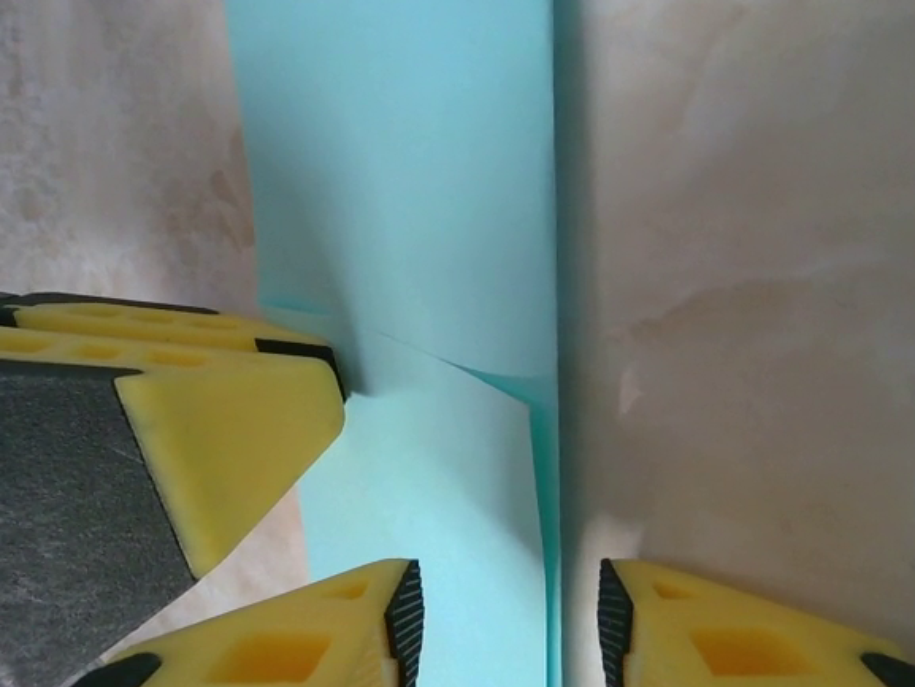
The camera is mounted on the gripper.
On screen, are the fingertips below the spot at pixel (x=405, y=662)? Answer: no
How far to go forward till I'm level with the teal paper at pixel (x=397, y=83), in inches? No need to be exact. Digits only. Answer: 2
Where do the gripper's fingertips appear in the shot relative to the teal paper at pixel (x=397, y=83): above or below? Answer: below
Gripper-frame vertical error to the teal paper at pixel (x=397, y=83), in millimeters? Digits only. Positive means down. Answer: -68
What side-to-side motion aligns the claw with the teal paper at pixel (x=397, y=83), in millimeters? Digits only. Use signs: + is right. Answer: -19
